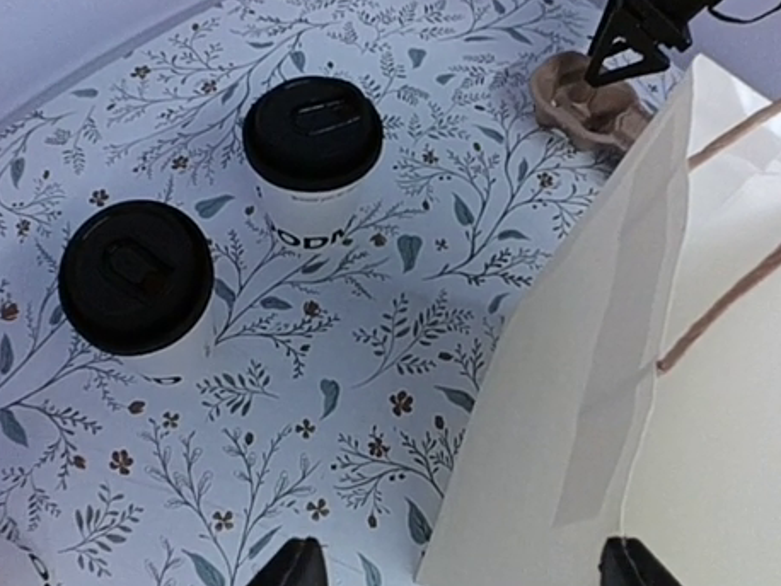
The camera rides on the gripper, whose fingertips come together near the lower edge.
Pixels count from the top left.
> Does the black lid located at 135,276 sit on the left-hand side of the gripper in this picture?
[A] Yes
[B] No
A
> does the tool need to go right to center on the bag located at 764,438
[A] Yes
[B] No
A
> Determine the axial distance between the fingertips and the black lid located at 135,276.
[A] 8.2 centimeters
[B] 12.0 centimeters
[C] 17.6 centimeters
C
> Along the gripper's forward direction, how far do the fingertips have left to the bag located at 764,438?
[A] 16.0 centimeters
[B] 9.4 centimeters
B
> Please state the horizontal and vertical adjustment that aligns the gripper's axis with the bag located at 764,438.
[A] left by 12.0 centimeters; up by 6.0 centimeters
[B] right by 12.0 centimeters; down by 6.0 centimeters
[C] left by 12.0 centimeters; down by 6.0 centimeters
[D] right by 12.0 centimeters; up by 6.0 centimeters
B
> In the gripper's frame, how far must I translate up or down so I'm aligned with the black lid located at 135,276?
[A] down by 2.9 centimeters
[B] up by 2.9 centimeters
A
